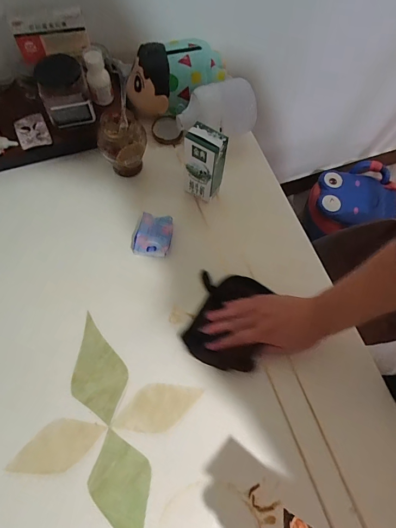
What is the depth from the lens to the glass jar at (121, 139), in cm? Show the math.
Edge pixels: (127, 109), (127, 177)
True size parallel to the image plane ≈ 11.5 cm
Apparent size = 177 - 109 = 68 px
Focal length ≈ 340 px
Distance = focal length * true size / apparent size = 340 * 11.5 / 68 = 57.5 cm
